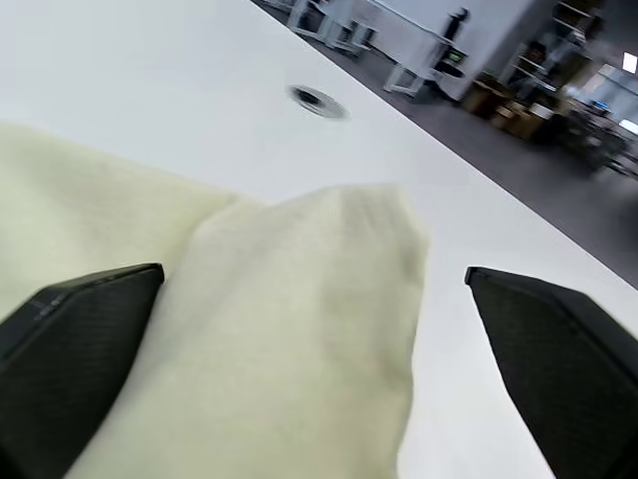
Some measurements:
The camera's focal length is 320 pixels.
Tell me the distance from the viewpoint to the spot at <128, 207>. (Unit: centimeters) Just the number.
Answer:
10.7
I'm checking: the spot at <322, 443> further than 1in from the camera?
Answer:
Yes.
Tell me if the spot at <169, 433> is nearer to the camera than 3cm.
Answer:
No.
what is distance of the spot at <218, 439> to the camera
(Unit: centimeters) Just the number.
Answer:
6.4
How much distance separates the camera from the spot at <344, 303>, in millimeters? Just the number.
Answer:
100
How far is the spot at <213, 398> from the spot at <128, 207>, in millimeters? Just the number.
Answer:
73
